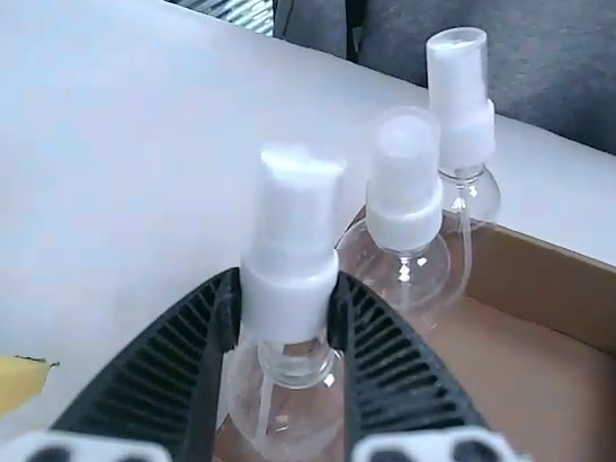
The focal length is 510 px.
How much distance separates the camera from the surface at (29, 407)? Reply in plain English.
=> Roughly 23.3 cm.
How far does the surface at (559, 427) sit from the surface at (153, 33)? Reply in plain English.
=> Roughly 47.7 cm.
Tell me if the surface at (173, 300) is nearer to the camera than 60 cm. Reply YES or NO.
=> YES
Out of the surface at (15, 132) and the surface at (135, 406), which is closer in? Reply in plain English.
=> The nearer one is the surface at (135, 406).
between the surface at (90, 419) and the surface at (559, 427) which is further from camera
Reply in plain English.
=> My answer is the surface at (559, 427).
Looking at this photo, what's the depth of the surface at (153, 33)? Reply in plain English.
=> Depth: 50.6 cm.
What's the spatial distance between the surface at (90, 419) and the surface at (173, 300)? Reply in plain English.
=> Estimated: 19.8 cm.
